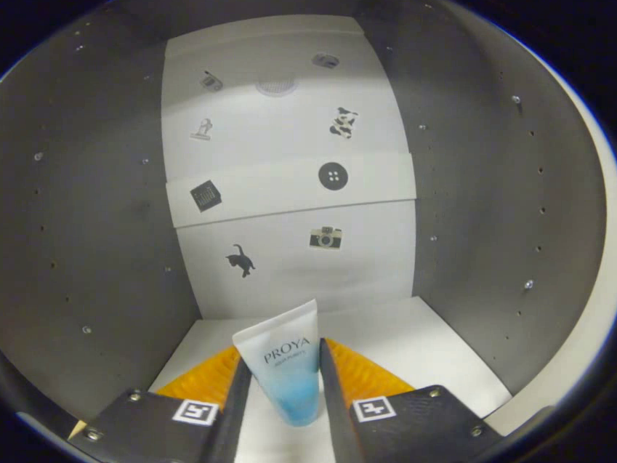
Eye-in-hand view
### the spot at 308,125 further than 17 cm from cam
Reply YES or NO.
YES

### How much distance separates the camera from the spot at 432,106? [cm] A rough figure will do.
21 cm

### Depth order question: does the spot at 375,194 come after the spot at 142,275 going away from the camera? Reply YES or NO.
YES

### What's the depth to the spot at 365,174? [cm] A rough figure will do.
32 cm

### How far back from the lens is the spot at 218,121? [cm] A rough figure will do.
29 cm

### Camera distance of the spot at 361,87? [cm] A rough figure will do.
29 cm

